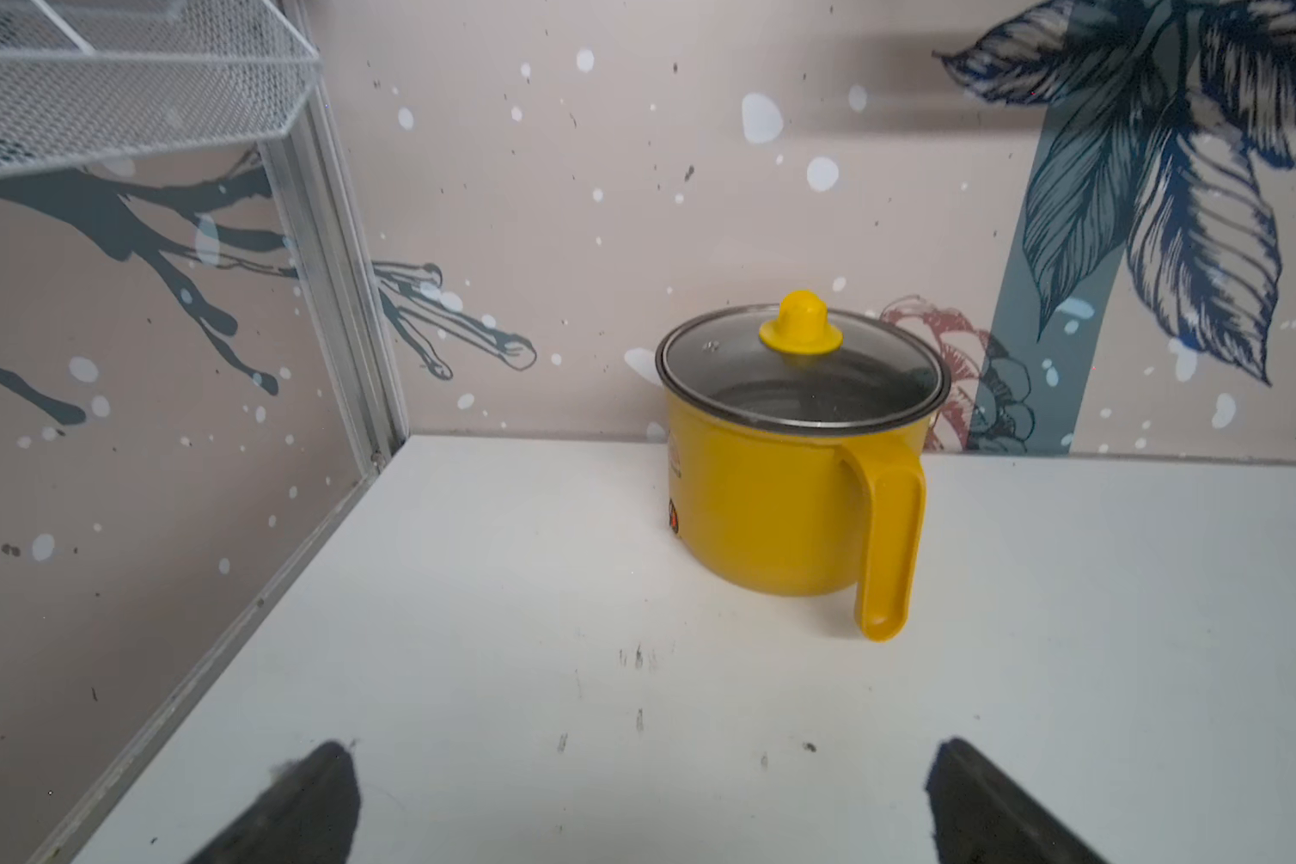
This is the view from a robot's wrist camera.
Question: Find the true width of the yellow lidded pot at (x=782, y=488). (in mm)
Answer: 141 millimeters

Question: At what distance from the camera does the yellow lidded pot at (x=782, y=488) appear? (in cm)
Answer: 31.0 centimeters

